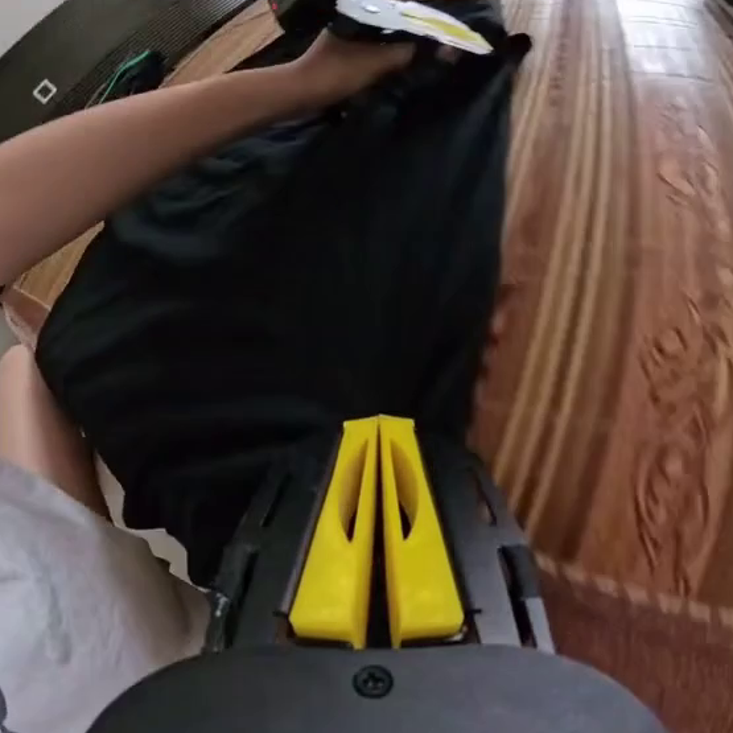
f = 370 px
Question: what is distance between the point at (683, 365) and the point at (563, 355)
Answer in centimetres. Return JSON.
Answer: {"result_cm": 7.6}

Question: Say which is more distant from the camera: the point at (470, 75) or the point at (152, 309). Return JSON.
Answer: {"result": "point at (152, 309)"}

Question: How far is the point at (683, 365) from me, looking through this camera in centimetres? Return JSON.
Answer: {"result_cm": 16.8}

Question: Tell me how far into the scene the point at (617, 270) sits, measured from the camera. Answer in centimetres. Return JSON.
Answer: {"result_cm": 21.2}

Question: distance camera the point at (538, 362)
Answer in centimetres. Return JSON.
Answer: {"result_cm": 22.1}

Question: Find the distance between the point at (563, 355) and the camera. Answer in centimetres. Return JSON.
Answer: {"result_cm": 21.3}

